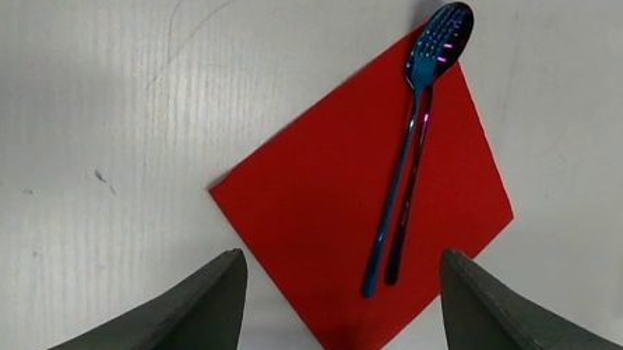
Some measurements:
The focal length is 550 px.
How much space is there between your fingertips and the napkin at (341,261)? I need it in centimetres. -> 24.1 centimetres
